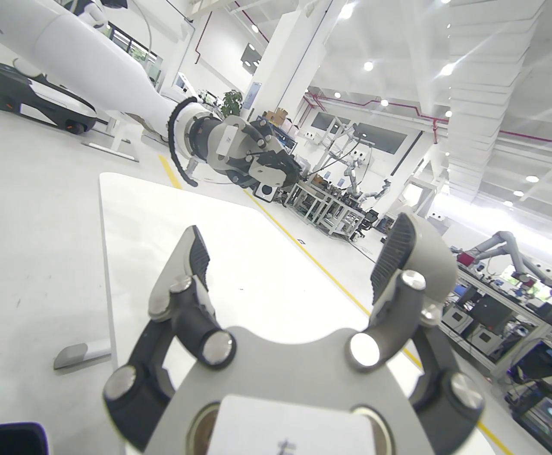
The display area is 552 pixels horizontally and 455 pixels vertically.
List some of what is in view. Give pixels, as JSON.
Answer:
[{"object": "table", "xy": [172, 242]}]

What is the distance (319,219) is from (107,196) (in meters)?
4.045

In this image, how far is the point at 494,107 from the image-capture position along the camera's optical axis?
193.11 inches

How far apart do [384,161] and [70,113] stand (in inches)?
282.91

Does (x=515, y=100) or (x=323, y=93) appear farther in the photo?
(x=323, y=93)

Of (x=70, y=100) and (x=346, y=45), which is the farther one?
(x=346, y=45)

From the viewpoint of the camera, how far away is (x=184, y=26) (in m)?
5.800

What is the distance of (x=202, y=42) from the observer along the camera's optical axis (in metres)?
6.126

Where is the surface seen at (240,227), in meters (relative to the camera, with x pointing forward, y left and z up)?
(0.701, 0.188, -0.053)

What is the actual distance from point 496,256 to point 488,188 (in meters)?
3.922

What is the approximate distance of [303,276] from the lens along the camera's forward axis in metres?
0.631

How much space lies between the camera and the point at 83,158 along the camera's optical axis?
1.870 metres

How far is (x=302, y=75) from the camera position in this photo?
5511mm

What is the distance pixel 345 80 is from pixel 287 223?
621.6 centimetres

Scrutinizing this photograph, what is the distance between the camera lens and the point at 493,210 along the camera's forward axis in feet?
18.204

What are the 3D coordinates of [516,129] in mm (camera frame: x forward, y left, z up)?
(5361, -6271, 2345)

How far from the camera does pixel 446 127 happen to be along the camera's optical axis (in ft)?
19.829

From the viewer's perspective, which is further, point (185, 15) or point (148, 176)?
point (185, 15)
